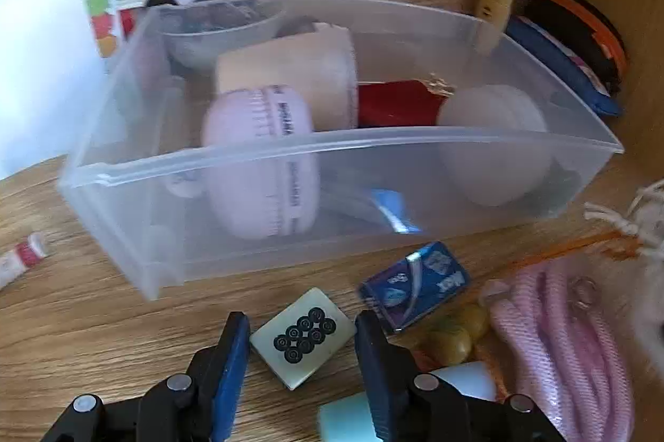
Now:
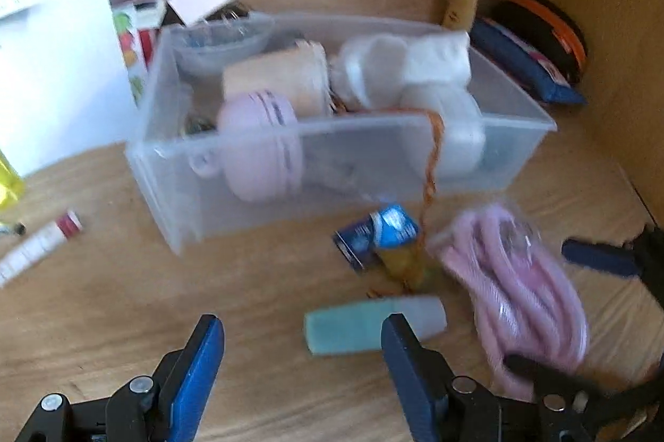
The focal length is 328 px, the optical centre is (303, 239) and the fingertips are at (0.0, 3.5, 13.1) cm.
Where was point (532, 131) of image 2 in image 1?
[595, 154]
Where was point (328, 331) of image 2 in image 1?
[345, 419]
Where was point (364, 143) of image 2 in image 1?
[399, 161]
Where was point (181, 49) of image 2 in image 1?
[172, 35]
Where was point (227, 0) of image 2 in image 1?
out of view
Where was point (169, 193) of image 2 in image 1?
[137, 227]
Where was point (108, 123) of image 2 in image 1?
[81, 126]
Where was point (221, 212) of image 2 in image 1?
[210, 248]
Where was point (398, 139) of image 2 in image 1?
[442, 157]
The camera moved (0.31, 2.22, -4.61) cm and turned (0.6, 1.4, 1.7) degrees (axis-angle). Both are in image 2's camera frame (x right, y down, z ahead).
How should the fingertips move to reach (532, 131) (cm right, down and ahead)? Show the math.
In image 1: (595, 154)
Lens distortion: too large to triangulate
Estimated depth ≈ 16.4 cm
Right of the camera ≈ 14.7 cm
Down from the camera ≈ -6.9 cm
From the fingertips = (right, down, depth) − fingertips = (14.7, -6.9, 16.4) − (0.0, 3.5, 13.1) = (14.7, -10.4, 3.3) cm
If I closed now, would that point be between the fingertips? no
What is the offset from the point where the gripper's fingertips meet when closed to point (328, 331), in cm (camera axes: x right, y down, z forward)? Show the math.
In image 1: (345, 419)
Lens distortion: too large to triangulate
Estimated depth ≈ 14.5 cm
Right of the camera = (x − centre x) × depth / focal length = (328 − 303) × 14.5 / 328 = 1.1 cm
Down from the camera = (y − centre y) × depth / focal length = (331 − 239) × 14.5 / 328 = 4.1 cm
From the fingertips = (right, down, depth) − fingertips = (1.1, 4.1, 14.5) − (0.0, 3.5, 13.1) = (1.1, 0.6, 1.4) cm
If I closed now, would that point be between the fingertips? maybe
